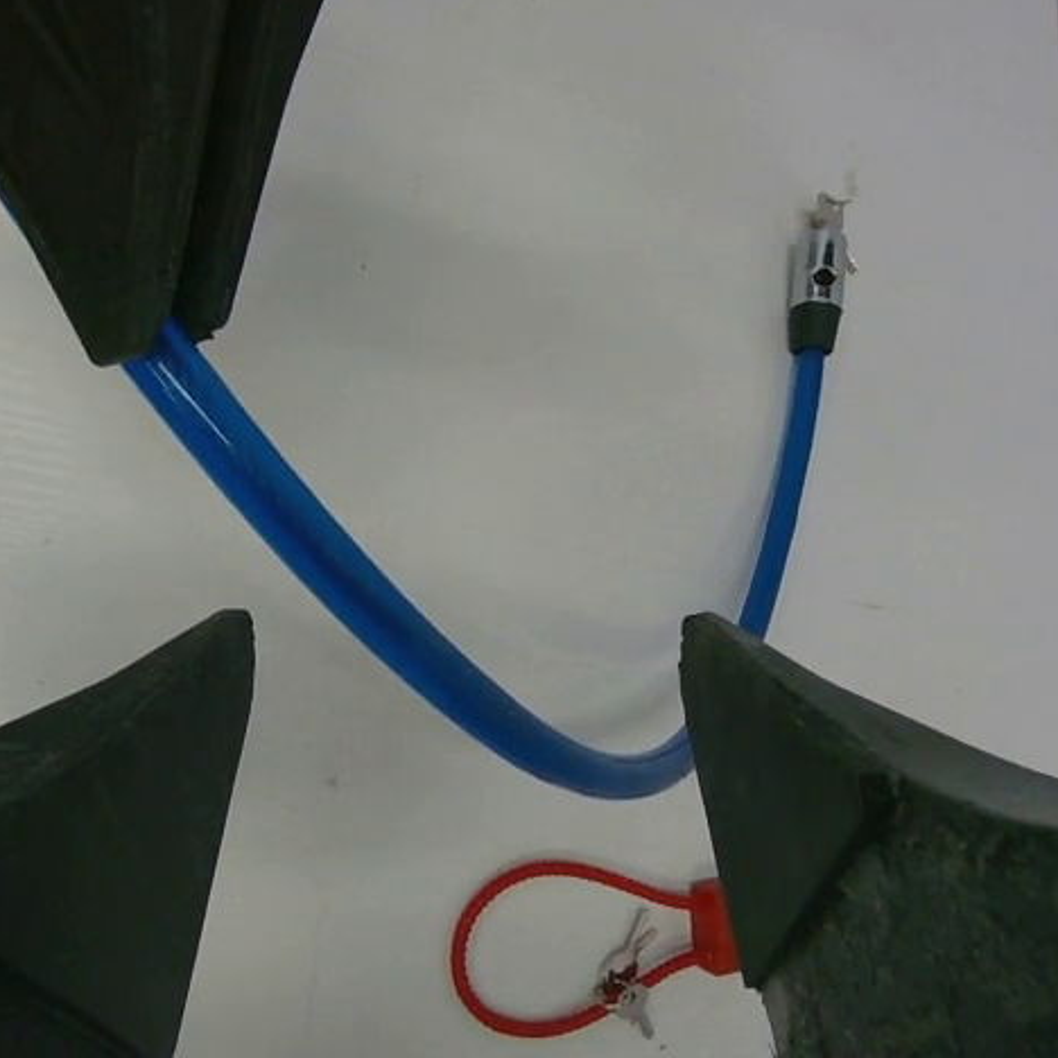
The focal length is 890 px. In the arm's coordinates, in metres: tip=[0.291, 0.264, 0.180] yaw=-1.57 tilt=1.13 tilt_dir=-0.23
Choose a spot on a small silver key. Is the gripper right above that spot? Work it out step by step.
Small silver key: pixel (634, 1000)
Going straight down, the gripper lands at: (439, 640)
Gap right in the picture: about 0.152 m
Gap up in the picture: about -0.121 m
Picture right, in the arm's axes = (cos(yaw), sin(yaw)) = (cos(-1.57), sin(-1.57)) = (0.001, -1.000)
Picture up, in the arm's axes = (-sin(yaw), cos(yaw)) = (1.000, 0.001)
Move = gap right * picture right + gap up * picture up = 0.152 * (0.001, -1.000) + (-0.121) * (1.000, 0.001) = (-0.121, -0.152) m
Target = tip + move = (0.291, 0.264) + (-0.121, -0.152) = (0.170, 0.112) m
Distance to move = sqrt((-0.121)^2 + (-0.152)^2) = 0.194 m
Lined up (within 0.02 m)? 0.194 >= 0.02, so no
